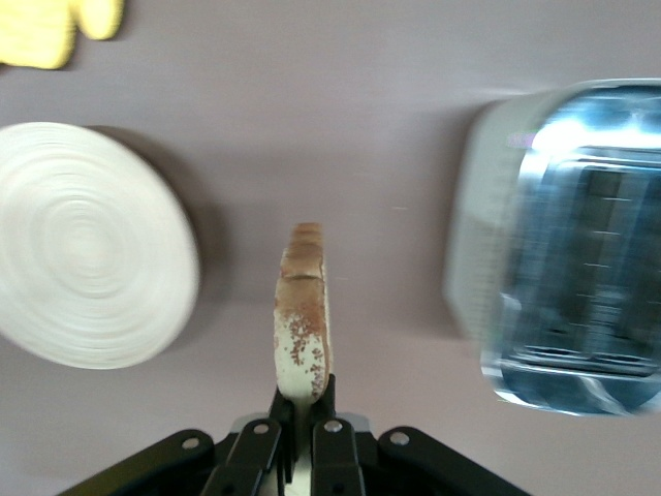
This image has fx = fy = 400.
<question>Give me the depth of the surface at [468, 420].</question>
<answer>21.3 in</answer>
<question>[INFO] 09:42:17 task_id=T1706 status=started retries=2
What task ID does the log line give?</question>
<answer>The task ID in the log line is T1706.</answer>
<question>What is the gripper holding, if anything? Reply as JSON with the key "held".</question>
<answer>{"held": "slice of bread"}</answer>
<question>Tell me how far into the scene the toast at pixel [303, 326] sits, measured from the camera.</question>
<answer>5.0 in</answer>
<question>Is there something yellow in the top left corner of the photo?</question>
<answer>Yes, part of a yellow object is visible in the top left corner.</answer>
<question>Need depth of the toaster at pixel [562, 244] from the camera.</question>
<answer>11.2 in</answer>
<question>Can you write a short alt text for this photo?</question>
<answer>A robot gripper holds a slice of bread between a round white plate and a toaster on a plain grey surface.</answer>
